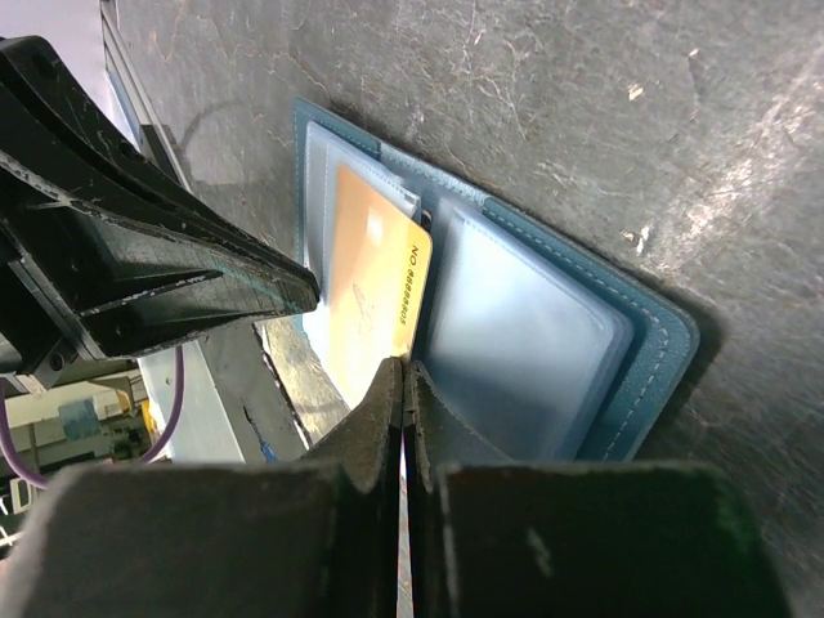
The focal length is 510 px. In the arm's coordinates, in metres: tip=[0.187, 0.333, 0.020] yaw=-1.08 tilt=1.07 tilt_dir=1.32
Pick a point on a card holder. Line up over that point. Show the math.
Card holder: pixel (659, 341)
Where the gripper would land: (433, 361)
Error right in the picture ≈ 0.071 m
Error up in the picture ≈ 0.025 m
Picture right, in the arm's axes = (cos(yaw), sin(yaw)) = (cos(-1.08), sin(-1.08)) = (0.471, -0.882)
Picture up, in the arm's axes = (-sin(yaw), cos(yaw)) = (0.882, 0.471)
Move = error right * picture right + error up * picture up = 0.071 * (0.471, -0.882) + 0.025 * (0.882, 0.471) = (0.055, -0.051) m
Goal = tip + move = (0.187, 0.333) + (0.055, -0.051) = (0.242, 0.282) m
Distance to move = sqrt(0.055^2 + (-0.051)^2) = 0.075 m
Lined up before the move (within 0.02 m)? 0.075 >= 0.02, so no
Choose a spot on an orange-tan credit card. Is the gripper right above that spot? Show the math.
Orange-tan credit card: pixel (381, 250)
Where the gripper would land: (433, 361)
Error right in the picture ≈ -0.008 m
Error up in the picture ≈ 0.034 m
Picture right, in the arm's axes = (cos(yaw), sin(yaw)) = (cos(-1.08), sin(-1.08)) = (0.471, -0.882)
Picture up, in the arm's axes = (-sin(yaw), cos(yaw)) = (0.882, 0.471)
Move = error right * picture right + error up * picture up = -0.008 * (0.471, -0.882) + 0.034 * (0.882, 0.471) = (0.026, 0.023) m
Goal = tip + move = (0.187, 0.333) + (0.026, 0.023) = (0.213, 0.356) m
Distance to move = sqrt(0.026^2 + 0.023^2) = 0.035 m
Lined up (within 0.02 m)? 0.035 >= 0.02, so no
